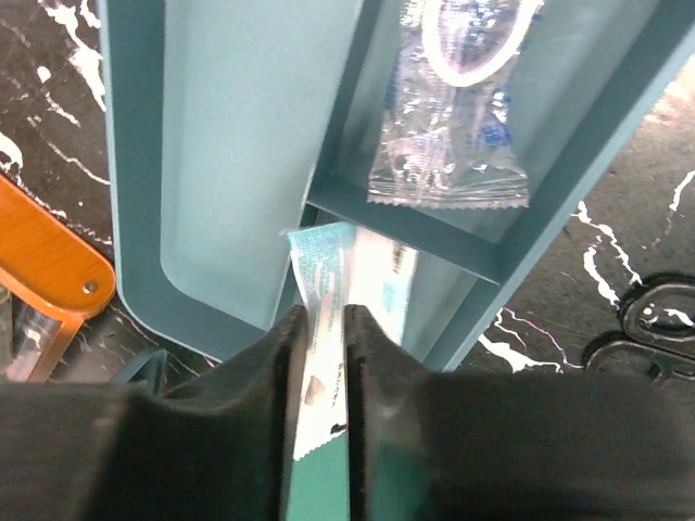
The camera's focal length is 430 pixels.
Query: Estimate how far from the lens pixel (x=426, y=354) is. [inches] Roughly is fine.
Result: 8 inches.
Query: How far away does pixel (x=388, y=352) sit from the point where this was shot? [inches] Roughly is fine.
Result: 4 inches.
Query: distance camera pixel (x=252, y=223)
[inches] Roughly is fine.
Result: 8 inches.
